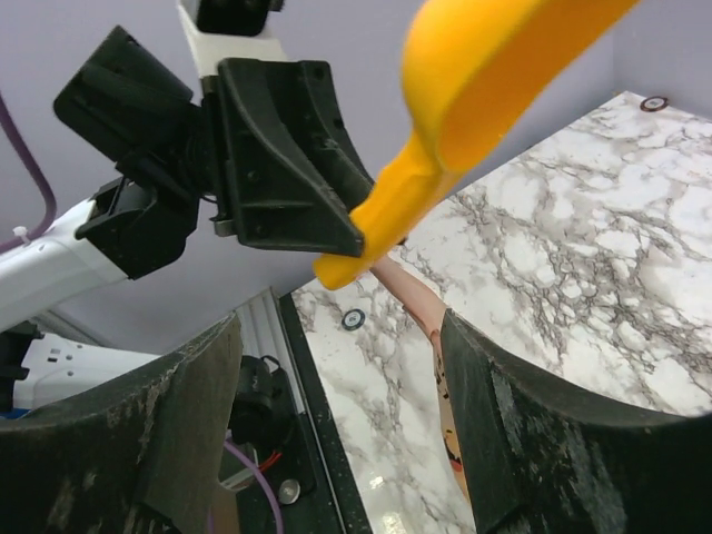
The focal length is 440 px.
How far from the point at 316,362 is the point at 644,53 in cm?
73.4

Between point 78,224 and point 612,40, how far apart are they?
0.864 m

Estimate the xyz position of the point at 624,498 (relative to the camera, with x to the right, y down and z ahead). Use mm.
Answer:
(32, 28, 52)

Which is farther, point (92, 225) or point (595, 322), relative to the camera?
point (595, 322)

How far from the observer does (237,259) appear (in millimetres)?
770

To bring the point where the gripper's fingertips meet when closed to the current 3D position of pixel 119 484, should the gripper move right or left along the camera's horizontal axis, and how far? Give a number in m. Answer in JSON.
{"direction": "left", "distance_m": 0.034}

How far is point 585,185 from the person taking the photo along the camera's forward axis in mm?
673

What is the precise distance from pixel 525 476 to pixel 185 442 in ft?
0.239

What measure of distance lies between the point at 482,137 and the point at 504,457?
117 mm

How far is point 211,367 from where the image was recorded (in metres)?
0.117

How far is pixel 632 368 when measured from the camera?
47.7cm

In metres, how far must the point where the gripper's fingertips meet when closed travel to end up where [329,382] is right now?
0.508

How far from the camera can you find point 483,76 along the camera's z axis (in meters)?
0.136

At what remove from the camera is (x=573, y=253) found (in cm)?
60.4

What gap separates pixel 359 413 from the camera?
1.908 ft

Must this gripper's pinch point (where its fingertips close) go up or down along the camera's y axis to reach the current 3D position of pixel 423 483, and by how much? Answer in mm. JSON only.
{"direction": "down", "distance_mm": 223}

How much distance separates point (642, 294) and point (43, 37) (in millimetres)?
774

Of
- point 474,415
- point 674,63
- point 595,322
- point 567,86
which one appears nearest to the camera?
point 474,415

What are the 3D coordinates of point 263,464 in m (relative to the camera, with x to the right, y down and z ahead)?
(-0.128, 0.260, 0.580)

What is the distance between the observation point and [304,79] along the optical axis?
24.9 cm

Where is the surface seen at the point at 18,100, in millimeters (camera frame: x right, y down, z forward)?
(-418, -207, 530)

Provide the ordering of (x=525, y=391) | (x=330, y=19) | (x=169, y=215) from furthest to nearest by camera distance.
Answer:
(x=330, y=19)
(x=169, y=215)
(x=525, y=391)

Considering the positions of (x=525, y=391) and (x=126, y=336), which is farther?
(x=126, y=336)

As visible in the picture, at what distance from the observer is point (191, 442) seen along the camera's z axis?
0.103m

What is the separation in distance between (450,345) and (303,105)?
180 millimetres

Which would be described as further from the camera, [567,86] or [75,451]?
[567,86]

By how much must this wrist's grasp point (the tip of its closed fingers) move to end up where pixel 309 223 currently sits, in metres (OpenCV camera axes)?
(-0.019, -0.043, 0.073)
